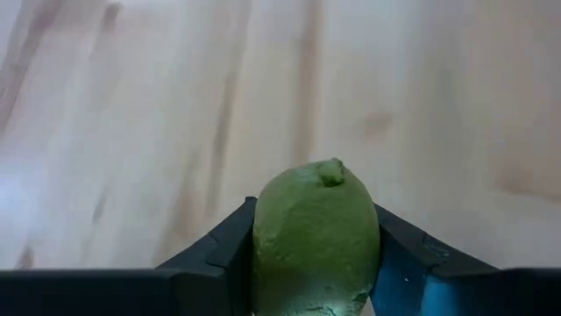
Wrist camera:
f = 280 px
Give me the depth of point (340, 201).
~7.6 centimeters

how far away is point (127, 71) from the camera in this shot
~16.2 centimeters

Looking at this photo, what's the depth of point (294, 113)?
~15.0 centimeters

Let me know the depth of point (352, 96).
~15.2 centimeters

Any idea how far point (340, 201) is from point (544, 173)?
~12.6 centimeters

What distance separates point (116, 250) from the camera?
~13.4 centimeters

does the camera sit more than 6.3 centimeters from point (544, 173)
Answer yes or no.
yes

